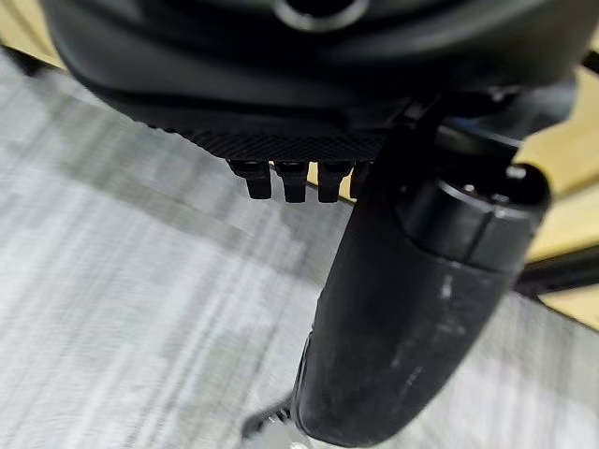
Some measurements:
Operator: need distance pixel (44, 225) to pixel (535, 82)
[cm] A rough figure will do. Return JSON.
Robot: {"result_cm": 73}
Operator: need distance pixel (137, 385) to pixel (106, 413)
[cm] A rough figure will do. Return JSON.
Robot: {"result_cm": 6}
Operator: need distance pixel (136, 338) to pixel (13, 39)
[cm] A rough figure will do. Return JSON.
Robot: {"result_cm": 62}
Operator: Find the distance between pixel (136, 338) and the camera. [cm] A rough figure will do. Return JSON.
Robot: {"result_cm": 50}
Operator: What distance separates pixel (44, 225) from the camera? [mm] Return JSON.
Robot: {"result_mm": 530}
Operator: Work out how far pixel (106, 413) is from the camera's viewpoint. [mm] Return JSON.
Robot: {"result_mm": 459}
